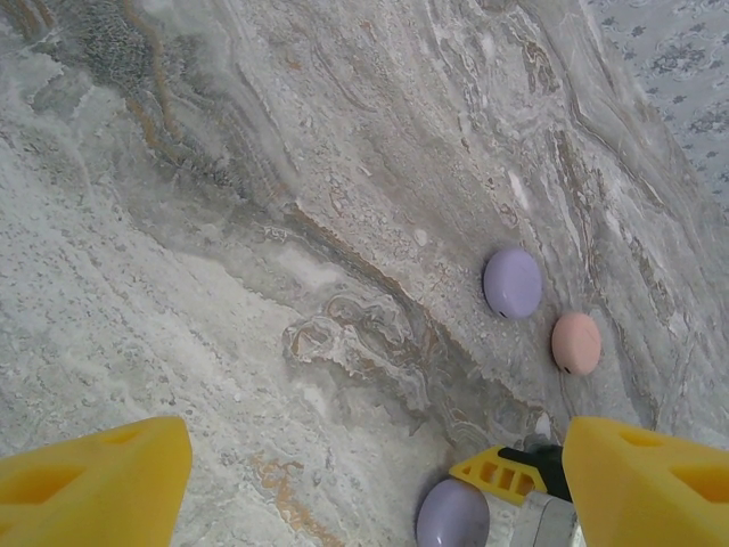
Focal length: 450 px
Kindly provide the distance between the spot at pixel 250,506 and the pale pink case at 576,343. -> Approx. 257 millimetres.
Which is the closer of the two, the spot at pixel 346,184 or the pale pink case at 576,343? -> The spot at pixel 346,184.
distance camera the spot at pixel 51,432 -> Approx. 155 millimetres.
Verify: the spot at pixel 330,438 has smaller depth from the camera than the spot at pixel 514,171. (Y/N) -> Y.
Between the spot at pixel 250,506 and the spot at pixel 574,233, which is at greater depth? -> The spot at pixel 574,233.
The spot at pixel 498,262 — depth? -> Approx. 295 millimetres.
